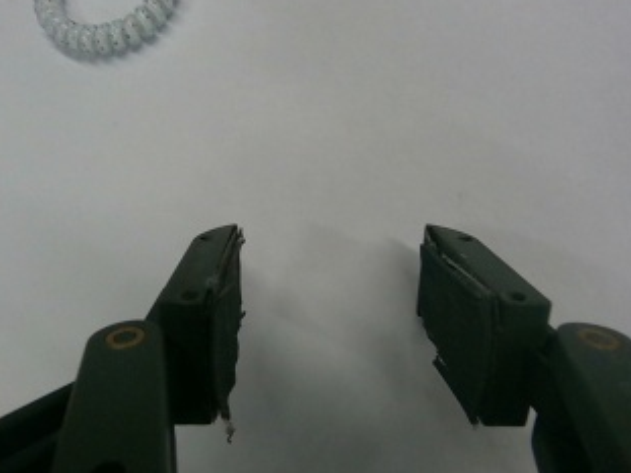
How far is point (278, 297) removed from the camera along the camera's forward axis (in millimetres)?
121

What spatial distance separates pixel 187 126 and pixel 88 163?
3.4 cm

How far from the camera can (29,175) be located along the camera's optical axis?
139 millimetres

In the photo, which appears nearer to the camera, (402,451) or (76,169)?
(402,451)

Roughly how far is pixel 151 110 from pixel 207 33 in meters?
0.032

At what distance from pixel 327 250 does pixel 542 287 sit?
0.058m

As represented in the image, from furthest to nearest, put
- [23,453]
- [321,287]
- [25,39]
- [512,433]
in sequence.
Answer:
[25,39] > [321,287] > [512,433] > [23,453]

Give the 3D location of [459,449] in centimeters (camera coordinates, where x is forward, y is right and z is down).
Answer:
(9.6, 3.1, 4.6)

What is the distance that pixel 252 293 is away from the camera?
117mm

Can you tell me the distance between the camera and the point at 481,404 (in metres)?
0.073

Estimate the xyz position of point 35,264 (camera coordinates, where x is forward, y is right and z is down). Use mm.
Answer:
(133, -87, 9)

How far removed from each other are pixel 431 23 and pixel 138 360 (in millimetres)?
126

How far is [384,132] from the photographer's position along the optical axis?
0.429 ft

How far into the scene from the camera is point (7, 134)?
0.143 m

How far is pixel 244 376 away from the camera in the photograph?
0.115 m

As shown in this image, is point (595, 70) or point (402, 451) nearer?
point (402, 451)

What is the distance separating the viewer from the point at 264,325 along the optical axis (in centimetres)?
11.8

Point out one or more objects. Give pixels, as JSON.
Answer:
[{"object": "ring", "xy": [108, 29]}]
